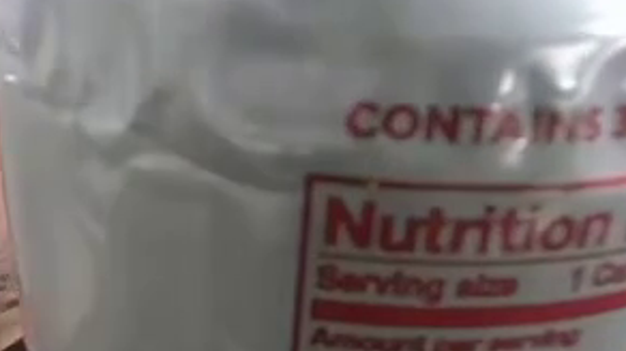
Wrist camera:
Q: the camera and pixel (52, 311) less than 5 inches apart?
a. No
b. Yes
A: b
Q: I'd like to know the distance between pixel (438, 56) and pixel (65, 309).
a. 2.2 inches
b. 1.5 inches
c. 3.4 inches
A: b
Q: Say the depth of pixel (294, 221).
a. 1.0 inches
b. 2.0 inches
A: b
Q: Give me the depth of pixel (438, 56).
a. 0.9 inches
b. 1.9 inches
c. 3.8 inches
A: b
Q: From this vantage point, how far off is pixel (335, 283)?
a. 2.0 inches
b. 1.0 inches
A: a
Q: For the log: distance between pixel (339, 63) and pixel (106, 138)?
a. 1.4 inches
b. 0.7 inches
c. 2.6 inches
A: b
